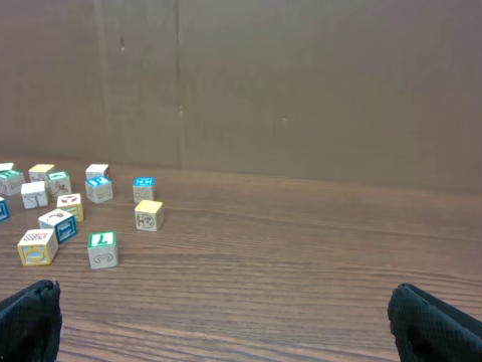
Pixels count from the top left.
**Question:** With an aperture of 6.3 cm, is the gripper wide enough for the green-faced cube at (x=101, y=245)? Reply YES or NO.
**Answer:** YES

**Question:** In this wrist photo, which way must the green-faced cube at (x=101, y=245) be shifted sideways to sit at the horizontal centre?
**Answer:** right

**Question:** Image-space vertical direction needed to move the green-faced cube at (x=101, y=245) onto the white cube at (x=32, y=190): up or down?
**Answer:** up

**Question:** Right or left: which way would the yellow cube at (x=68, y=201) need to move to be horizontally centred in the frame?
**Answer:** right

